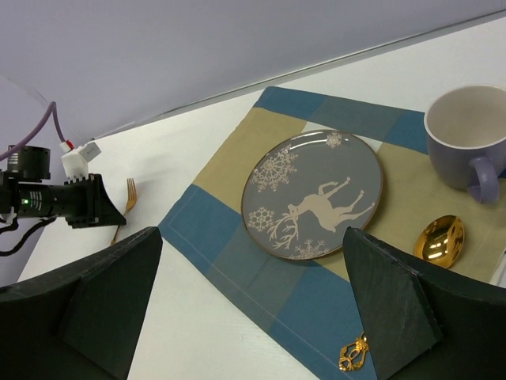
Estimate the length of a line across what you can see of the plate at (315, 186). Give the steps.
Physical span ~ 20.9 cm
Edge pixels: (256, 241), (368, 145)
Span in the image = sqrt((368 - 256)**2 + (241 - 145)**2) = 148 px
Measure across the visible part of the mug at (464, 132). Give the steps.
Physical span ~ 11.1 cm
Edge pixels: (464, 87), (464, 189)
Span in the image = 189 - 87 = 102 px
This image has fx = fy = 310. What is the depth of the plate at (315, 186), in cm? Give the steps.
Depth = focal length * physical span / span in the image = 310 * 20.9 / 148 = 43.8 cm
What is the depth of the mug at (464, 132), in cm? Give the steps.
Depth = focal length * physical span / span in the image = 310 * 11.1 / 102 = 33.7 cm
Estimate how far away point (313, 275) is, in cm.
39.9
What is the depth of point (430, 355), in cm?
7.5
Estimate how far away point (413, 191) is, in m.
0.39
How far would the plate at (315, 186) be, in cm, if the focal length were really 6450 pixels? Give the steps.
Depth = focal length * physical span / span in the image = 6450 * 20.9 / 148 = 910.8 cm
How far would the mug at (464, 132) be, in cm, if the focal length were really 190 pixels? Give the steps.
Depth = focal length * physical span / span in the image = 190 * 11.1 / 102 = 20.7 cm
